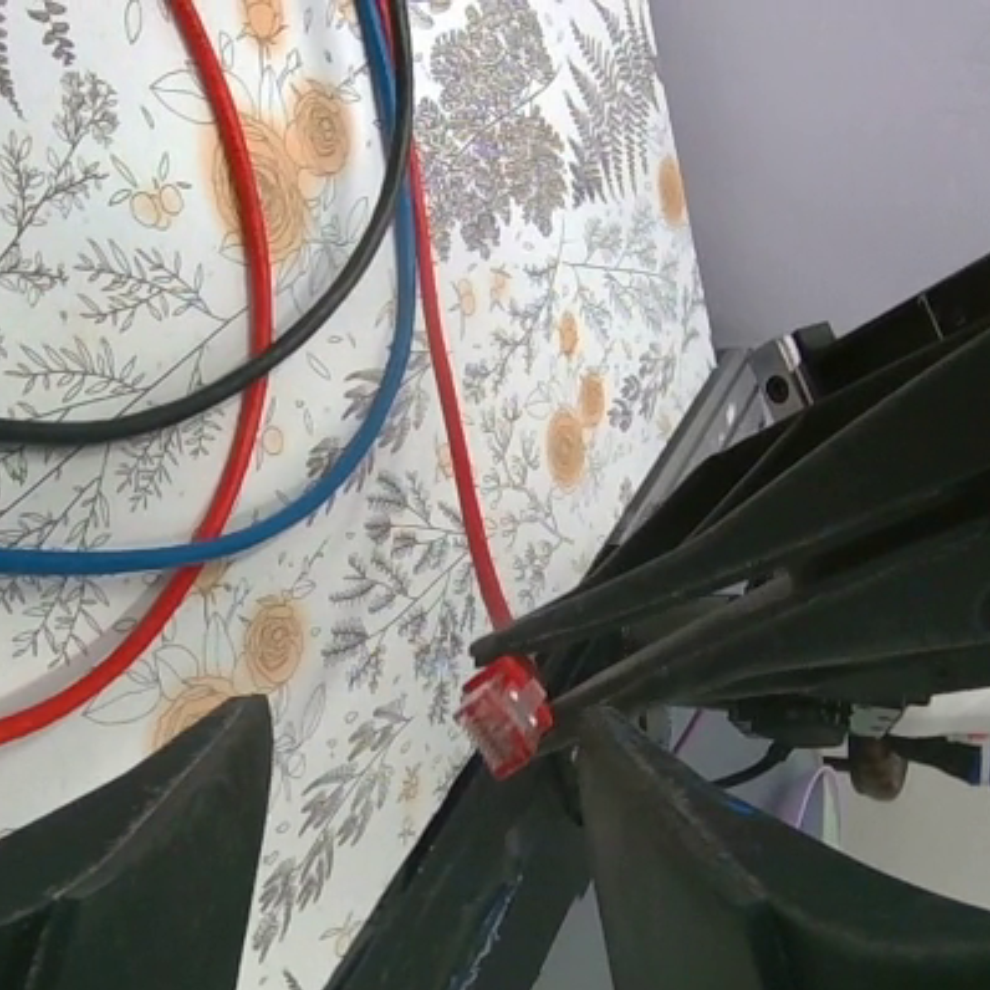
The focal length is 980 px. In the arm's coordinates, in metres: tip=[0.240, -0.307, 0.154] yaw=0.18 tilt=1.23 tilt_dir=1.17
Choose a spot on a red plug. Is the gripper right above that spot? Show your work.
Red plug: at (503, 715)
Going straight down, the gripper lands at: (421, 723)
Gap right in the image ≈ 0.003 m
Gap up in the image ≈ 0.001 m
Image right, in the arm's axes = (cos(yaw), sin(yaw)) = (cos(0.18), sin(0.18)) = (0.984, 0.179)
Image up, in the arm's axes = (-sin(yaw), cos(yaw)) = (-0.179, 0.984)
Move = gap right · image right + gap up · image up = 0.003 · (0.984, 0.179) + 0.001 · (-0.179, 0.984) = (0.003, 0.002) m
Goal = tip + move = (0.240, -0.307) + (0.003, 0.002) = (0.243, -0.305) m
Length of the move = √(0.003² + 0.002²) = 0.004 m
Lined up (within 0.02 m)? 0.004 < 0.02, so yes
